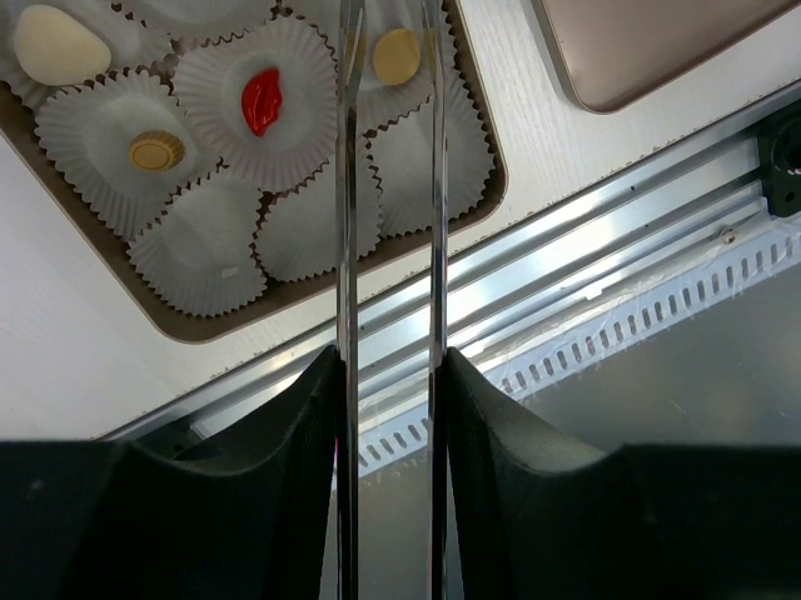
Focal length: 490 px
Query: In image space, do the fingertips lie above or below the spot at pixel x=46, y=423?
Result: Above.
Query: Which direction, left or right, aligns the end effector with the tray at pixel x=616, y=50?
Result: Right.
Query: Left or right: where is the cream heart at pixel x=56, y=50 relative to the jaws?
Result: Left.
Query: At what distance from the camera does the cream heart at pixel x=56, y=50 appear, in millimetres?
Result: 205 mm.
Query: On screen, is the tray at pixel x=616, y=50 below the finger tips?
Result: No.
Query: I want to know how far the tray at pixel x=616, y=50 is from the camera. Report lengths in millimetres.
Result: 263 mm.
